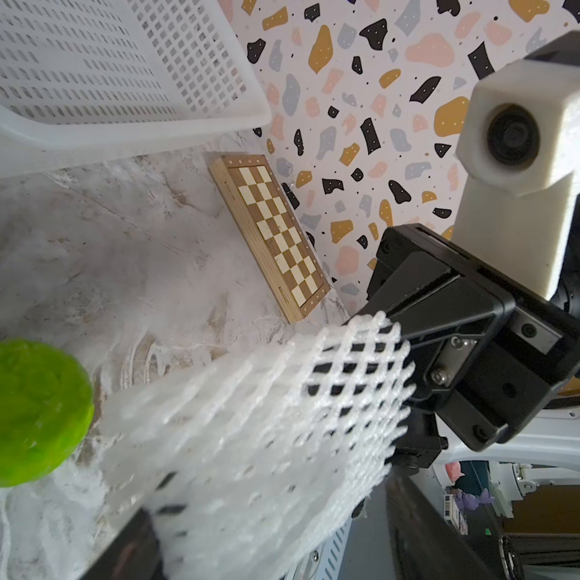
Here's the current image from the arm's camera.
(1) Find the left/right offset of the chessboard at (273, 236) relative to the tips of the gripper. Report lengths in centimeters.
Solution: It's 2.3 cm left.
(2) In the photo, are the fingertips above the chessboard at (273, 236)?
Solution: No.
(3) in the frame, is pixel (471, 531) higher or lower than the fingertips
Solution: In the frame, pixel (471, 531) appears lower than the fingertips.
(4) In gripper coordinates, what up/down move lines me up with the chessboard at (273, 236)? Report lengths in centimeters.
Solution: Move 4.5 cm down.
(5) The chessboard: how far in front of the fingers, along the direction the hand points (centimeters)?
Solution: About 39.4 cm, forward only.
